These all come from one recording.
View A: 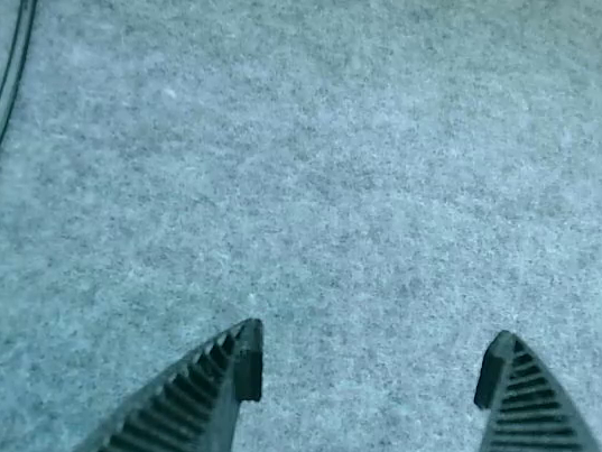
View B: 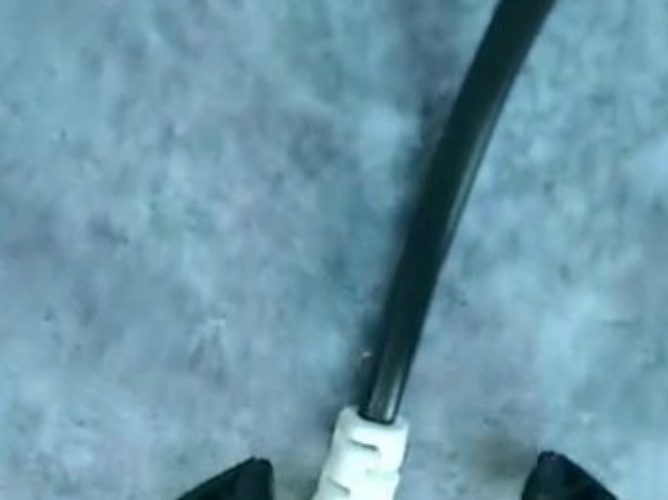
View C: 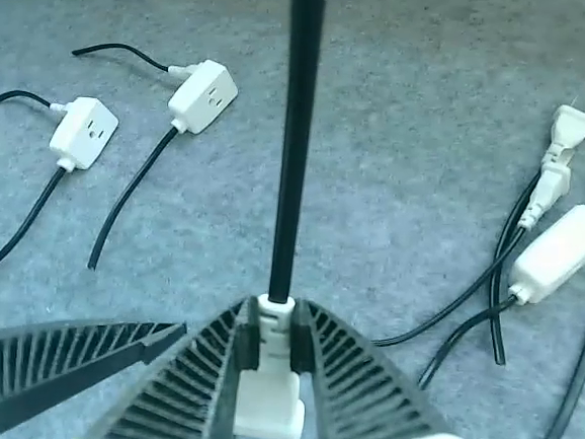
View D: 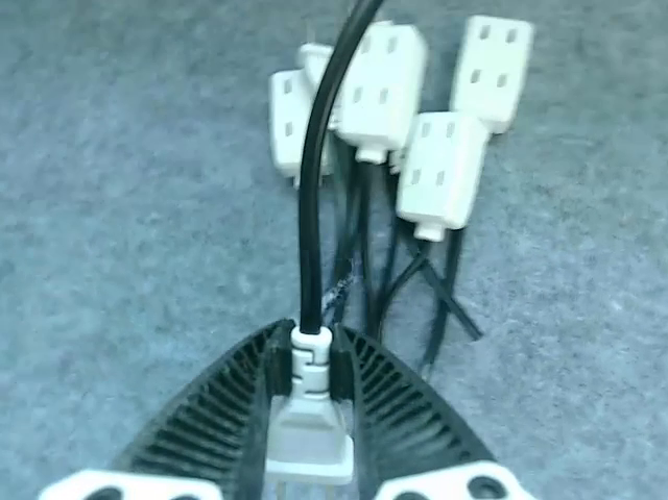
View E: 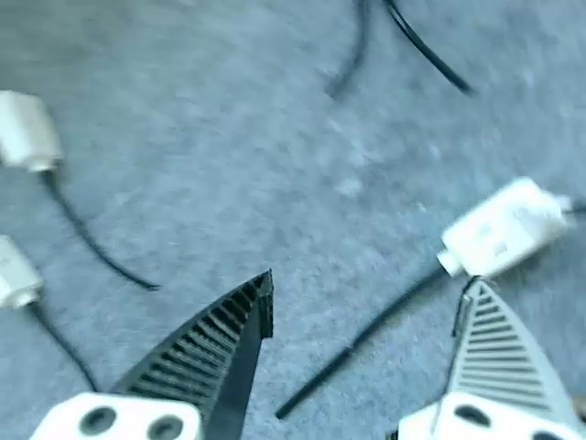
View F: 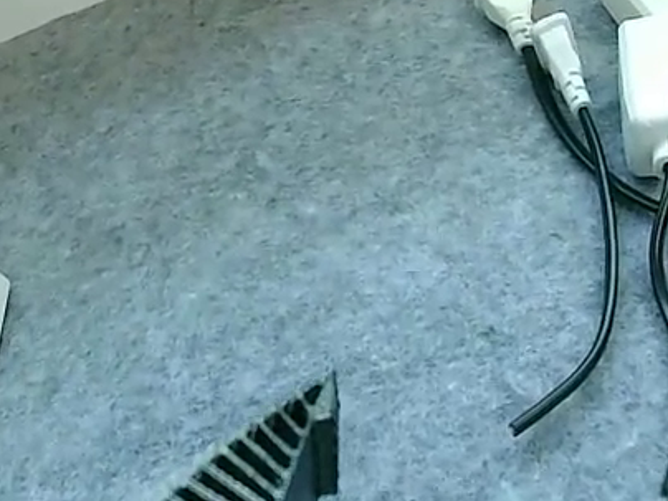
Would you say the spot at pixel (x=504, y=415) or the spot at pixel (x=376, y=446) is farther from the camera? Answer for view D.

spot at pixel (x=504, y=415)

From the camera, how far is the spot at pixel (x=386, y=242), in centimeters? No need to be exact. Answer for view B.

12

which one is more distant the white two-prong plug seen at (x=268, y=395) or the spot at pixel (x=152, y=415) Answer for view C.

white two-prong plug seen at (x=268, y=395)

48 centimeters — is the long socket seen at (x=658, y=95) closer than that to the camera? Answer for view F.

yep

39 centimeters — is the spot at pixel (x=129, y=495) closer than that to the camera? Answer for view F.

yep

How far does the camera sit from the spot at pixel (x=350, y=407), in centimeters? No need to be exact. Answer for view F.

22

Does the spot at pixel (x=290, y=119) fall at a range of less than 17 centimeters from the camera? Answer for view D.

nope

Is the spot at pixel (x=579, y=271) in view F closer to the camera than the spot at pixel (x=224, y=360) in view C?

nope

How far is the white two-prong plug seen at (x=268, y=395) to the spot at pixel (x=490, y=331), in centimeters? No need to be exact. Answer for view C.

15

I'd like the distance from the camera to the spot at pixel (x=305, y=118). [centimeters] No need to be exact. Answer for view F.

31

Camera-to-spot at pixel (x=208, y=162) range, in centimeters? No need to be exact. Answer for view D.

25

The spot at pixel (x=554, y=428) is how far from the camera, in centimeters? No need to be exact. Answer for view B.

12

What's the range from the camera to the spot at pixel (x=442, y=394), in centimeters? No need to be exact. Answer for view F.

21

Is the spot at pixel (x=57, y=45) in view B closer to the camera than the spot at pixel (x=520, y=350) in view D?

yep

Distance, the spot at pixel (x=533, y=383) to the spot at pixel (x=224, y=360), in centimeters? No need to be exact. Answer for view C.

17

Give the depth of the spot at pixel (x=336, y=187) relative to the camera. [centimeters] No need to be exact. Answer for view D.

23

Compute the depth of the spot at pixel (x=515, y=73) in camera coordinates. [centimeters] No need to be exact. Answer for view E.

21

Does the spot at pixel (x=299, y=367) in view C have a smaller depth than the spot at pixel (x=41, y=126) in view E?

yep

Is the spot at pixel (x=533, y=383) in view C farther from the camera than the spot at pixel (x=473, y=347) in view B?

yep

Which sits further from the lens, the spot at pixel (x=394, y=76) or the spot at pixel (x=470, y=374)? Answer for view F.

spot at pixel (x=394, y=76)

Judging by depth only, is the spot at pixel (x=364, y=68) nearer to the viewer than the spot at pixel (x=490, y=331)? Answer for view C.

nope

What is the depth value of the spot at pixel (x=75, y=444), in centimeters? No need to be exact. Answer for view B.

14

